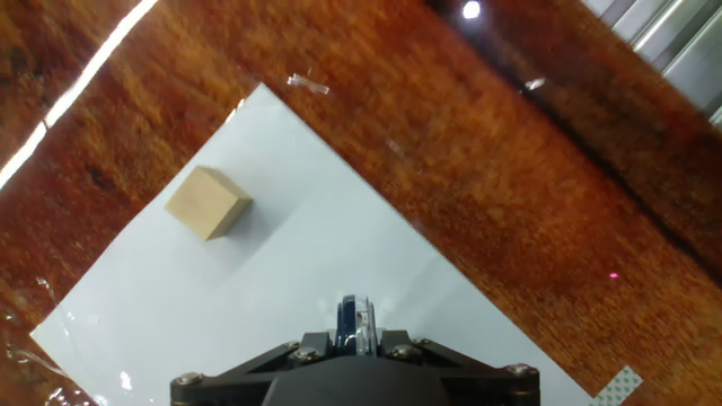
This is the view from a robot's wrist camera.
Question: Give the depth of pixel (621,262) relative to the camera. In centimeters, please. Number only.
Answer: 29.8

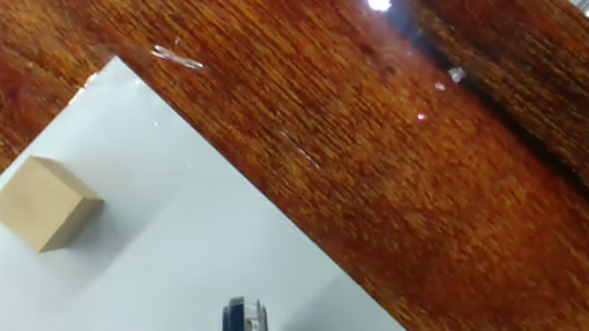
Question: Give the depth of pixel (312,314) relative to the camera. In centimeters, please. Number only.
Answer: 28.1

